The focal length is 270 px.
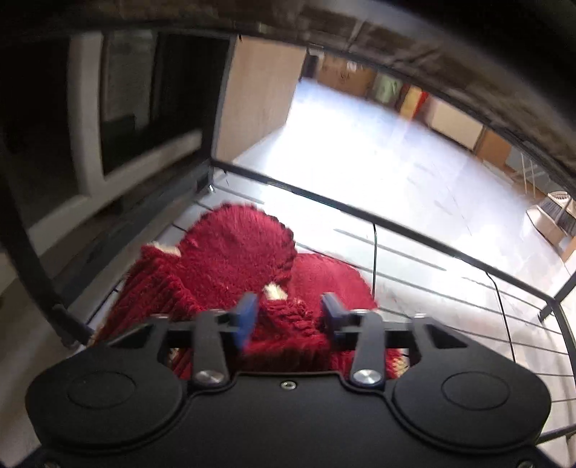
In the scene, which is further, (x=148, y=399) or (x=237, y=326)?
(x=237, y=326)

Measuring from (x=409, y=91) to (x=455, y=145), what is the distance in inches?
26.89

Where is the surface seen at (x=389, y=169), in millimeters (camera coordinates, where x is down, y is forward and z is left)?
(-208, 771, -308)

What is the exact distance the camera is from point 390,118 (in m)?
1.71

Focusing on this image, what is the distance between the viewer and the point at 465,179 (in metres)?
1.04

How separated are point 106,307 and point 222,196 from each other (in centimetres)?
24.8

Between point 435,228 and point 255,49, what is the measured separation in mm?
526

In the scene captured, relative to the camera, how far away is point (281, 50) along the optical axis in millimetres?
509

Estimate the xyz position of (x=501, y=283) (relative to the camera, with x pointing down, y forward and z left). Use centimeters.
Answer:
(10.0, 43.6, -45.1)

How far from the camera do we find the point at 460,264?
44.3 centimetres

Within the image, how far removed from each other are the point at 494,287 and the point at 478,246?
0.17 meters

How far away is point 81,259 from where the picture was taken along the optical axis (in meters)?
0.18

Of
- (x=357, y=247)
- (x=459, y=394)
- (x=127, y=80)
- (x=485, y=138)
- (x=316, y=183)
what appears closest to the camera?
(x=459, y=394)

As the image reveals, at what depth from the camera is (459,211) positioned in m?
0.69

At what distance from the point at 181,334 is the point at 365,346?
0.06 meters

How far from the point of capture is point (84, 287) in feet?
0.59

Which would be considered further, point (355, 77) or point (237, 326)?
point (355, 77)

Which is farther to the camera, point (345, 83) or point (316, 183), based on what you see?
point (345, 83)

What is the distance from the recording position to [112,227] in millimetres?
224

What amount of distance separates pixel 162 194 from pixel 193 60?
0.23m

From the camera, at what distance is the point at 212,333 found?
7.8cm

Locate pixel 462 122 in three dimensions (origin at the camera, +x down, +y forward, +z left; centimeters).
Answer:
(-95.4, 176.1, -145.2)

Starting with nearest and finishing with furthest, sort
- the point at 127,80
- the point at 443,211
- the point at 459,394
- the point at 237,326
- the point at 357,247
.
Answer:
the point at 459,394, the point at 237,326, the point at 127,80, the point at 357,247, the point at 443,211
